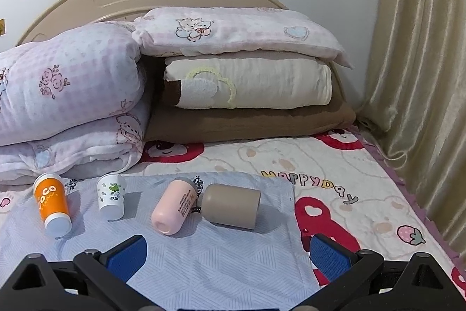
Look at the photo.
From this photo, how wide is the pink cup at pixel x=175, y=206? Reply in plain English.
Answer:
The estimated width of the pink cup at pixel x=175, y=206 is 6.1 cm.
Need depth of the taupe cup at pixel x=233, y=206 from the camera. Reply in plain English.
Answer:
The camera is separated from the taupe cup at pixel x=233, y=206 by 46.3 cm.
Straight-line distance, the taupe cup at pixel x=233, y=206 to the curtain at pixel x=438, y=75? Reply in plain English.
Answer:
The straight-line distance between the taupe cup at pixel x=233, y=206 and the curtain at pixel x=438, y=75 is 92.4 cm.
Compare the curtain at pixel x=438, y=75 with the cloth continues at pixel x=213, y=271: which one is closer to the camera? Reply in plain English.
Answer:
Between the cloth continues at pixel x=213, y=271 and the curtain at pixel x=438, y=75, the nearer to the camera turns out to be the cloth continues.
